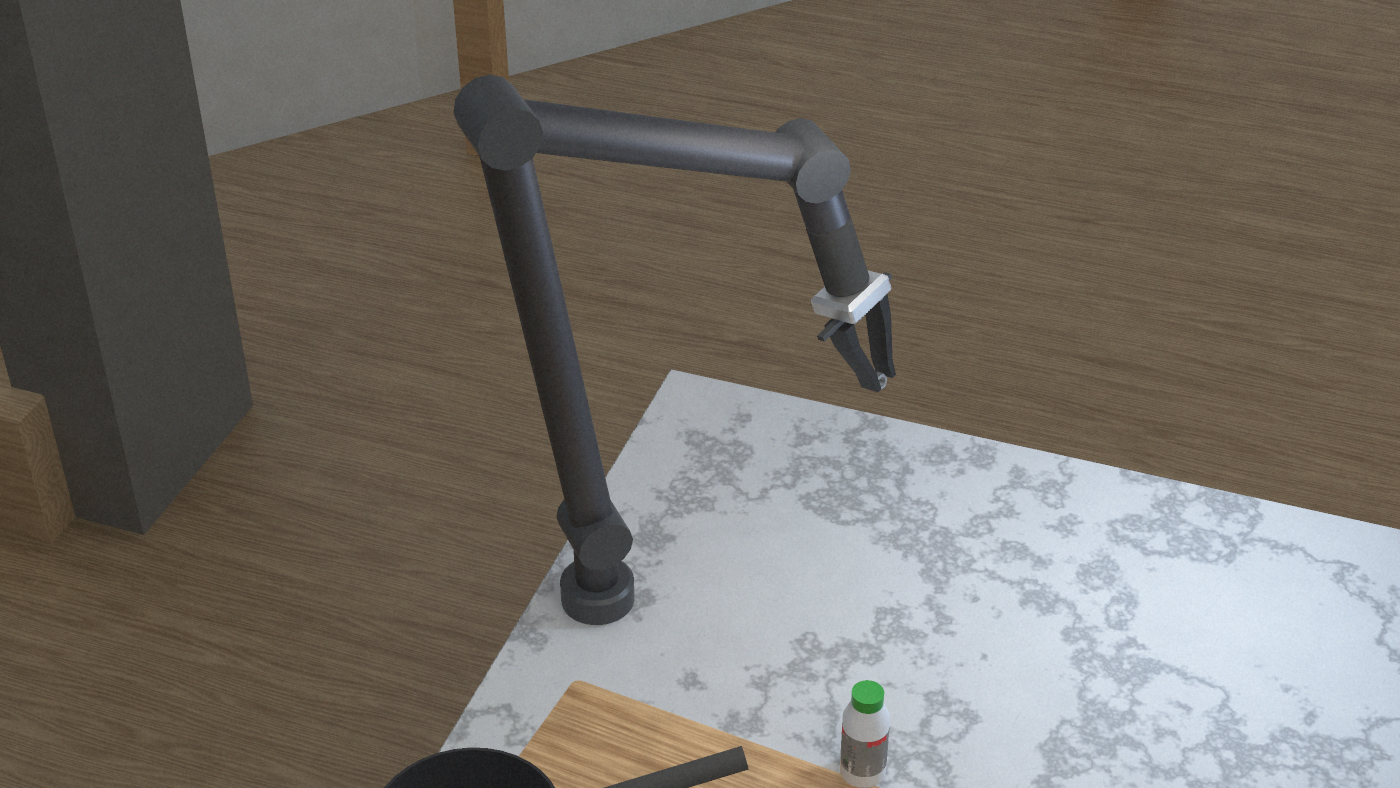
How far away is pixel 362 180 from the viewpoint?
13.435ft

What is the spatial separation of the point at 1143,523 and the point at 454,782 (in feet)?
2.675

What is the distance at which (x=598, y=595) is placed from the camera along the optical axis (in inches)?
82.77

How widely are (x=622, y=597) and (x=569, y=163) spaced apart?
2151 millimetres

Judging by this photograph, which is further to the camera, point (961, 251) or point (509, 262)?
point (961, 251)

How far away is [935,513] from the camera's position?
224.9 centimetres

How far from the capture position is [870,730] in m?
1.900

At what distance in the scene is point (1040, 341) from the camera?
144.55 inches

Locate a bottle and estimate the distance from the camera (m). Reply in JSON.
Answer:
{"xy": [865, 736], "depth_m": 1.903}

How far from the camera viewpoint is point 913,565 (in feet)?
7.170

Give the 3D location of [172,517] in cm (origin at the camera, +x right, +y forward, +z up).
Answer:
(-84.7, 331.8, -19.8)

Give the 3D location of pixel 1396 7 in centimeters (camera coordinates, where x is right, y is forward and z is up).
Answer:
(156.2, 463.3, 86.7)

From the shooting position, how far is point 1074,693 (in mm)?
2041

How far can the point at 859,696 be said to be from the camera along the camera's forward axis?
1893 millimetres

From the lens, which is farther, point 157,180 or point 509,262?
point 157,180

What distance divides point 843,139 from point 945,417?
2.966 feet

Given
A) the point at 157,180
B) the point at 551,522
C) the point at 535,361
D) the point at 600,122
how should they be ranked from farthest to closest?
the point at 551,522 → the point at 157,180 → the point at 535,361 → the point at 600,122

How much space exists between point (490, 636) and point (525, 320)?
1.312m
